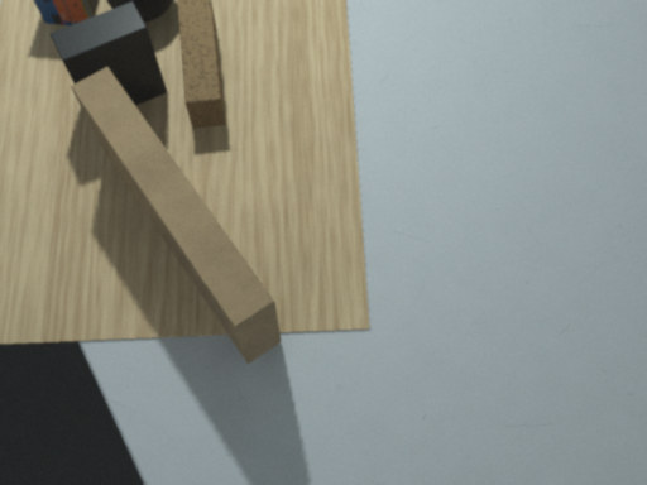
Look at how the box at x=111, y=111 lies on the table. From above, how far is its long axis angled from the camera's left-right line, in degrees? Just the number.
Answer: 55
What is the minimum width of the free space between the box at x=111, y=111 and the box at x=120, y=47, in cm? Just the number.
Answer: 2.9
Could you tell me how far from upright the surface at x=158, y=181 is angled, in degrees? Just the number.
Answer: 90
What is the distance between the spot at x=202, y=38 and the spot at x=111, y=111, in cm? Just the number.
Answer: 13.9
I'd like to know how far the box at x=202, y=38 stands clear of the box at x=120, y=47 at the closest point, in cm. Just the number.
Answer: 2.0
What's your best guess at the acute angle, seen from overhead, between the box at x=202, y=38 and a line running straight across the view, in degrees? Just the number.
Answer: 82
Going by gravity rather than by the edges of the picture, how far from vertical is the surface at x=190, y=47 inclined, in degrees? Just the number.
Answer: 90
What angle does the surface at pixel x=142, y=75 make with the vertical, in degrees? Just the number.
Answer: 0
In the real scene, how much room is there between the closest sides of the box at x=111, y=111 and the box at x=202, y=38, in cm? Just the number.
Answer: 4.4
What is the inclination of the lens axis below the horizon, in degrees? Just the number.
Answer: 67
